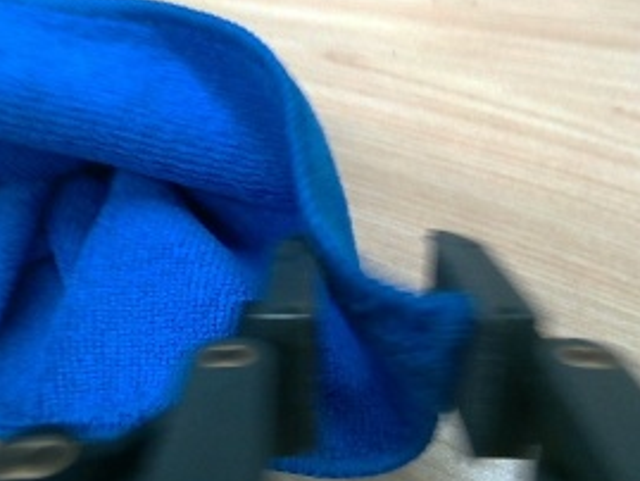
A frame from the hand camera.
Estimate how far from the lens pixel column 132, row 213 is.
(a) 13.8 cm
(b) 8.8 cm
(a)
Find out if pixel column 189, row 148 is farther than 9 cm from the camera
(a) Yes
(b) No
(a)
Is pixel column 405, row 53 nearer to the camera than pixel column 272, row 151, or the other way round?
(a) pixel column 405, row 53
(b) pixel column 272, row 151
(b)
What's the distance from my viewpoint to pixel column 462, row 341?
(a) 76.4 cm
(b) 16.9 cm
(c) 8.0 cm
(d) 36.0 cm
(c)
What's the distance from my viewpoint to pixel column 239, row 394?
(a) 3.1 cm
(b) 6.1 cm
(b)
